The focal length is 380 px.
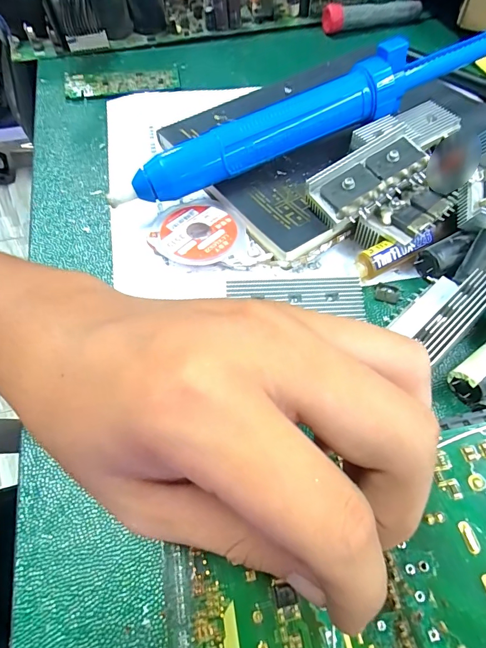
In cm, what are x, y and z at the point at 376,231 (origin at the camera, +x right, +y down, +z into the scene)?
(7.7, -5.2, 21.4)

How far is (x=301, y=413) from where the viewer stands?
84 millimetres

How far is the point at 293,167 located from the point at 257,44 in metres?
0.209

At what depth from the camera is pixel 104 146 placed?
0.284 m

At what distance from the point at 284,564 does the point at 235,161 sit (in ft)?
0.692

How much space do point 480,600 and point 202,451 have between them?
0.107 meters

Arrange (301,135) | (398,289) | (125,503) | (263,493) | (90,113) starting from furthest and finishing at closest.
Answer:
(90,113)
(301,135)
(398,289)
(125,503)
(263,493)

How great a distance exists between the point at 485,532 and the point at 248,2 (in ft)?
1.549

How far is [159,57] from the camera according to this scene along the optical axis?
0.362 m

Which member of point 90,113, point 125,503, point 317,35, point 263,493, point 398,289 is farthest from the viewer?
point 317,35

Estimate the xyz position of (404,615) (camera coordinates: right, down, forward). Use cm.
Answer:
(4.9, 8.8, 10.4)

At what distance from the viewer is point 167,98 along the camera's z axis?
322mm

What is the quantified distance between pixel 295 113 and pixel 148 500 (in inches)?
8.72

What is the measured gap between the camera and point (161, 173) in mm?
224

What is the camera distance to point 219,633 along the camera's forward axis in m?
0.104

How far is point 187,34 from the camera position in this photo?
0.368 metres

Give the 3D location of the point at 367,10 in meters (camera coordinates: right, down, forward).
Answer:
(0.118, -0.291, 0.368)

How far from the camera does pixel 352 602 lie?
2.96 inches

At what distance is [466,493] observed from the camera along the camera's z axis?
124mm

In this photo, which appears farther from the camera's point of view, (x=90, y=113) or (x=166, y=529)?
(x=90, y=113)

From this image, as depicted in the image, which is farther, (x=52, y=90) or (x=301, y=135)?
(x=52, y=90)

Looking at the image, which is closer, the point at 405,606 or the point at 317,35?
the point at 405,606
